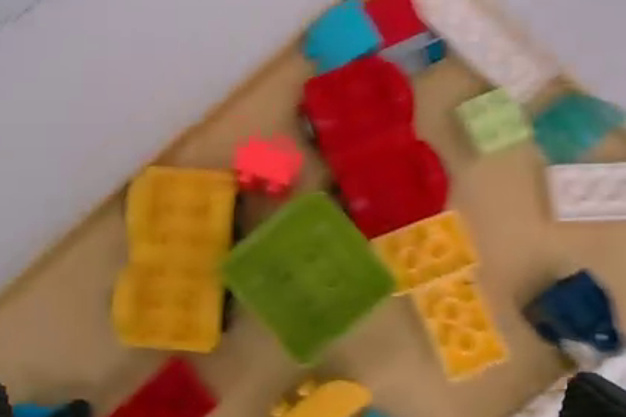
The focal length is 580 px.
- Taking the top-left corner as the origin, which would have the minimum y pixel coordinate, the red block near 159,414 or the green block near 307,271?
= the green block
- To centre the tray near 41,338 in view, should the wrist camera pan left or right?
= left
- Which way does the red block near 159,414 travel if it's shoved outward, away from the photo's middle, right or left?
= left
- From the camera's view, the space between the red block near 159,414 and the green block near 307,271 lies on which side of the green block near 307,271, left or right?
= left
- To push the tray near 41,338 aside, should the gripper travel along the left or right part of the frame?
= left
